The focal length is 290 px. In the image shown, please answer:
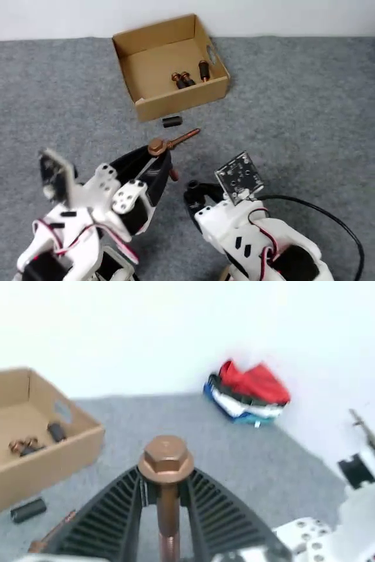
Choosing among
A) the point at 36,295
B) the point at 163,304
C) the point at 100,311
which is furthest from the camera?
the point at 163,304

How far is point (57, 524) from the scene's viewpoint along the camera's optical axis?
34.9 centimetres

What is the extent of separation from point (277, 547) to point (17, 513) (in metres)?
0.337

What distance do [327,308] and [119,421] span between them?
1.660 feet

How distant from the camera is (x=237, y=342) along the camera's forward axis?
75.3 cm

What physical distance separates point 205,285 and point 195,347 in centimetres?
13.6

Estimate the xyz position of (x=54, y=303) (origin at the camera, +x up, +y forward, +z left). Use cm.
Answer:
(18.5, 45.2, 20.8)

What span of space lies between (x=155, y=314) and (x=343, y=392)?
0.430 meters

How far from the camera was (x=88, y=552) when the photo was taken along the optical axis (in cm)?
7.7

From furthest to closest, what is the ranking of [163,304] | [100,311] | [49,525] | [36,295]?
[163,304] > [100,311] > [36,295] > [49,525]

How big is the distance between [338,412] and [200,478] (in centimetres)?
63.2

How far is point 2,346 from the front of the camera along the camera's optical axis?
1.462 ft

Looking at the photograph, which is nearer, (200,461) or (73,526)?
(73,526)

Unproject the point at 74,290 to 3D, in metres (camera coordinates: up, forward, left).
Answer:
(0.207, 0.458, 0.177)

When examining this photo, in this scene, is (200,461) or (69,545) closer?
(69,545)

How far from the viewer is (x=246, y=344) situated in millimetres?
780

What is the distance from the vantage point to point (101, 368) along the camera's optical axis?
1.867ft

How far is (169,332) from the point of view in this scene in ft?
2.008

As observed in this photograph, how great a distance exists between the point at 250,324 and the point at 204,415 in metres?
0.264

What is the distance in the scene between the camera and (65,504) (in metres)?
0.375

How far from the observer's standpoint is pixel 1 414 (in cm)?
45.9

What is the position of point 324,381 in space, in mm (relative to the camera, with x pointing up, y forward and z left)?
(90, 665, -310)
